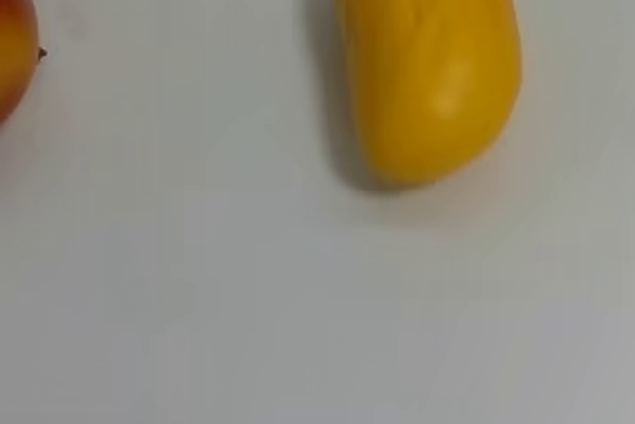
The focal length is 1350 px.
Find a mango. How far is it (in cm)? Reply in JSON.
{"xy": [427, 28], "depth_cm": 43.0}
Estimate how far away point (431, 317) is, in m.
0.416
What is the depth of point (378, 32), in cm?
43.6
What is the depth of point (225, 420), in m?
0.392
